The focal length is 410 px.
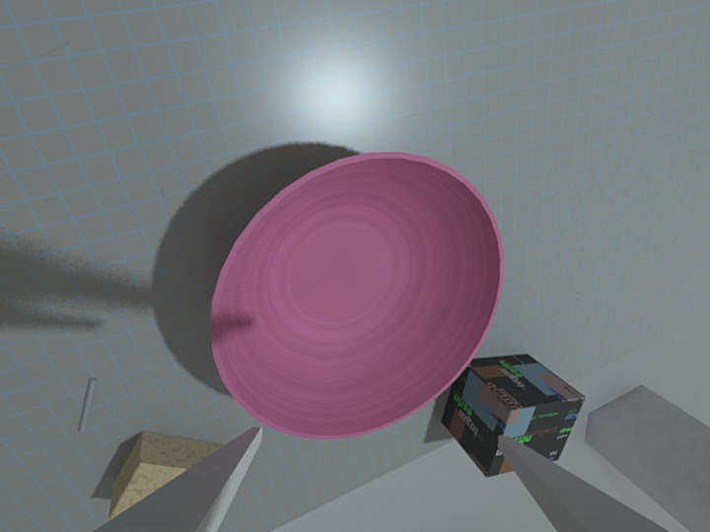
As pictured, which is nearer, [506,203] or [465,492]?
[506,203]

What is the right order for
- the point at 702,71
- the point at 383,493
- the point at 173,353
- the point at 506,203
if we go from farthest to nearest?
the point at 383,493 → the point at 702,71 → the point at 506,203 → the point at 173,353

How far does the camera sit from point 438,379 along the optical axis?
27.6 centimetres

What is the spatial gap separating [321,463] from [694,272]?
17.64 inches

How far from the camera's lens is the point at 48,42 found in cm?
17.8

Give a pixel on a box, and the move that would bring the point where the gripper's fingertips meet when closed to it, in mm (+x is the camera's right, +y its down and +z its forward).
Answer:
(155, 467), offset (-130, 65, 109)

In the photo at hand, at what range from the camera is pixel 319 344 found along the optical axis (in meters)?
0.282

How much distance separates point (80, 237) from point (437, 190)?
194 mm

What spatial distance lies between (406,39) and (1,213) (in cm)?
23.0

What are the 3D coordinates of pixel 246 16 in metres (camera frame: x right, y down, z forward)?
(-0.054, -0.125, 0.202)

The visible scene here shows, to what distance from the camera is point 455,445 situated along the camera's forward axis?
62.30 inches

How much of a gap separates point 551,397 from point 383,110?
256 mm

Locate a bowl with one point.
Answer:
[357,296]

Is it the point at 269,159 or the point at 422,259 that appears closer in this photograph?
the point at 269,159

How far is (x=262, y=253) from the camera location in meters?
0.234

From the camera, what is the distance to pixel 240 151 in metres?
0.225

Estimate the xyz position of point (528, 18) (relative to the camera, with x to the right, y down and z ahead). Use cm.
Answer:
(11.1, -15.9, 26.1)

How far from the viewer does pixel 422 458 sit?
5.034 ft

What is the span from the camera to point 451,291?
0.281 m
